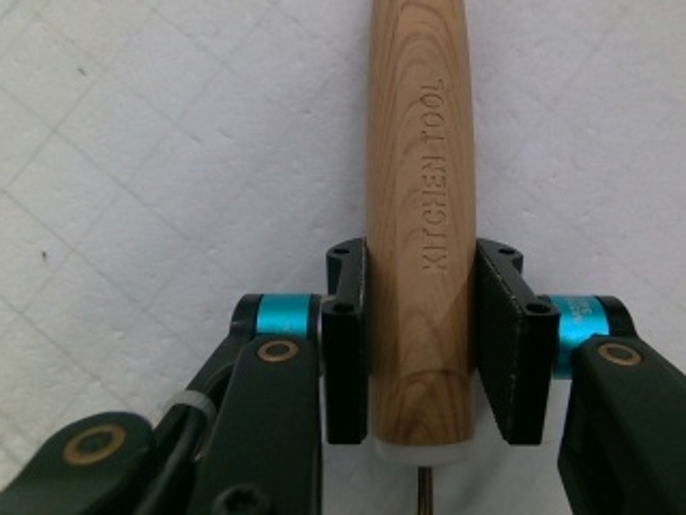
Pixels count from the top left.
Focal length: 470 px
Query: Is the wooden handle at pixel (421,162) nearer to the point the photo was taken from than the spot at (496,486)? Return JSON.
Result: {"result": true}
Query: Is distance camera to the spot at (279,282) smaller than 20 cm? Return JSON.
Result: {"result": true}
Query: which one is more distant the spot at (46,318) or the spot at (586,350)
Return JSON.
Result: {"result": "spot at (46,318)"}
